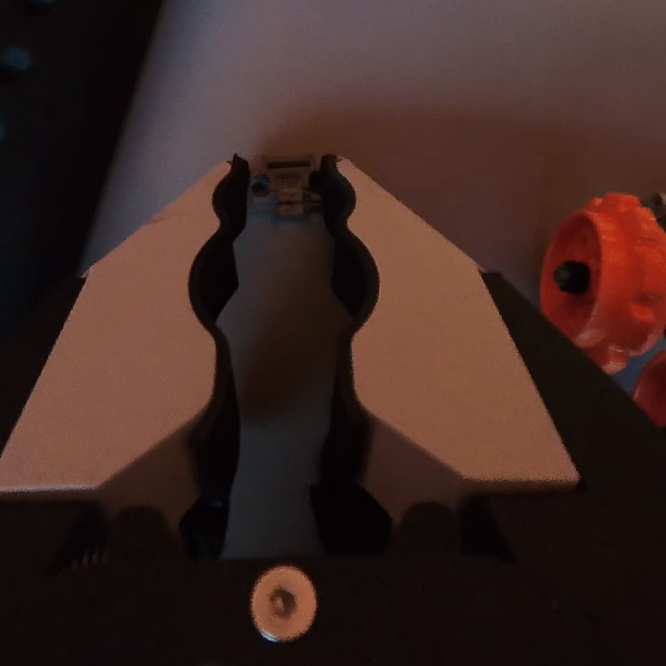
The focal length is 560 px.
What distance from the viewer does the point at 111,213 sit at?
14.6cm

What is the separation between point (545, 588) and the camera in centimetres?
5.9

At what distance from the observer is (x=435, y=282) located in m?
0.094

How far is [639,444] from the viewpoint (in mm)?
76

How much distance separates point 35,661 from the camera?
0.171ft

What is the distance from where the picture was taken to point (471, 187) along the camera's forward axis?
15.2cm

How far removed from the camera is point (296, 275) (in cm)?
14.7
